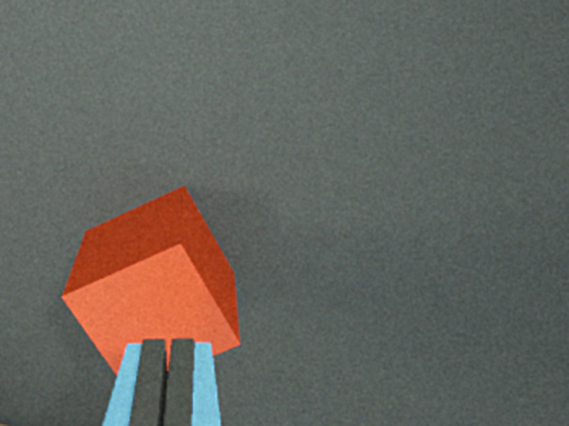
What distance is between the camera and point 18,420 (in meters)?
0.197

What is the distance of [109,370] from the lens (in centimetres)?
19.2

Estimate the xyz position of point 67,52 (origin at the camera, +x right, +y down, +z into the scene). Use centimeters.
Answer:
(-5.4, -4.0, 14.6)

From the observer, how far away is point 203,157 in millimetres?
163

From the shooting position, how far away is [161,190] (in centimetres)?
16.6

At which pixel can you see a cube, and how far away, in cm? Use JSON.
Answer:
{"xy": [153, 281], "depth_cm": 14.2}

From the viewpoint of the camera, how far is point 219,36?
0.149 m

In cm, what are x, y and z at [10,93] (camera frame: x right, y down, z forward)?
(-7.0, -3.1, 14.8)

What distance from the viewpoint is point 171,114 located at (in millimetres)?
157

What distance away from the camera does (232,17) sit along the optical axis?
0.482 feet

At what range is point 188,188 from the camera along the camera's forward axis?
0.548 ft
